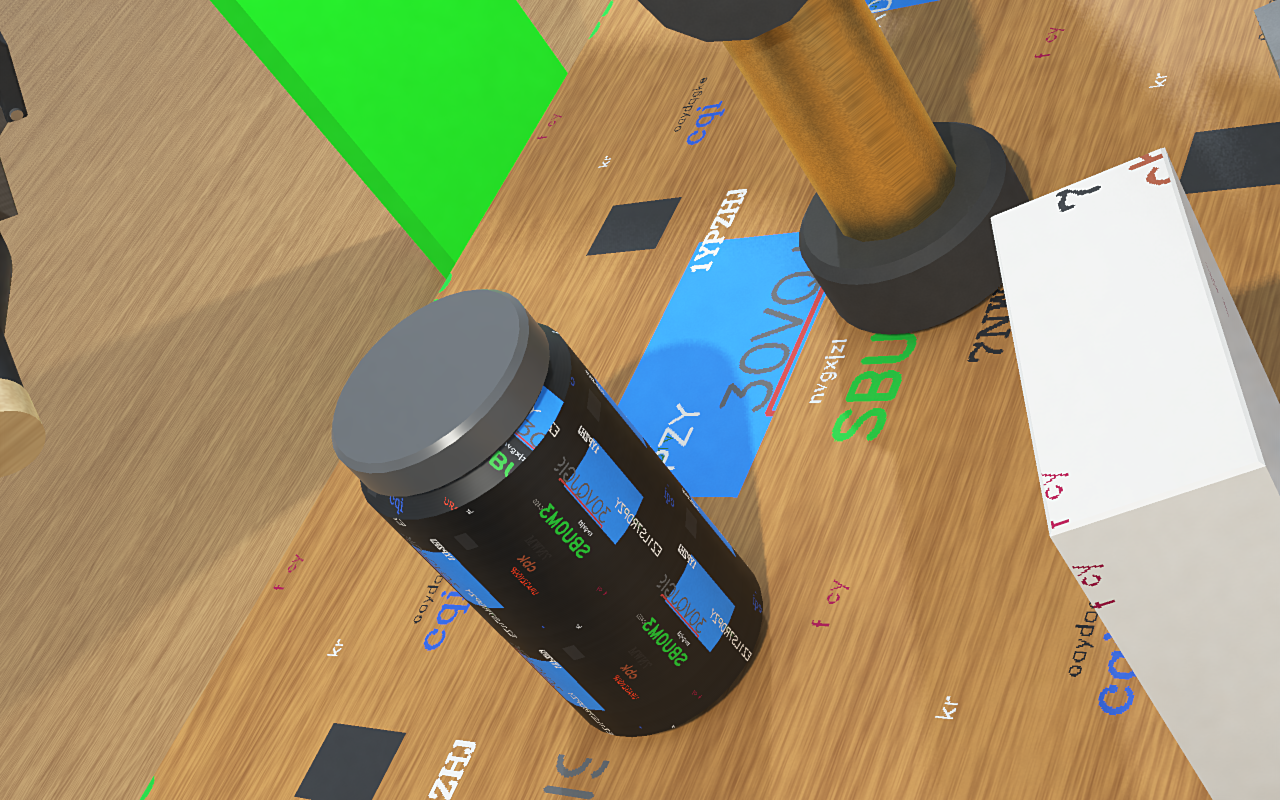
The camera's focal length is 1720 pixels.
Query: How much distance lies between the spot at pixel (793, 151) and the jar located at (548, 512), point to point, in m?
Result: Approx. 0.179 m.
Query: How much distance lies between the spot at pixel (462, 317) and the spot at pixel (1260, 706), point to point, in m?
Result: Approx. 0.259 m.
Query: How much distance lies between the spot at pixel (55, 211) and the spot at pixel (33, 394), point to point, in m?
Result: Approx. 0.562 m.
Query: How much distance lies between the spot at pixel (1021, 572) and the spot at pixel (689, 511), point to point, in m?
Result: Approx. 0.104 m.
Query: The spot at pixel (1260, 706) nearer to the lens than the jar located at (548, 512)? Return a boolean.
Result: True
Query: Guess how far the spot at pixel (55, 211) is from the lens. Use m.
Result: Approx. 3.045 m.
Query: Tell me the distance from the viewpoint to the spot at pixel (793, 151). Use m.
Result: Approx. 0.601 m.
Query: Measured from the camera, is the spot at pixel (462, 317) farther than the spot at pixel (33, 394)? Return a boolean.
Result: False
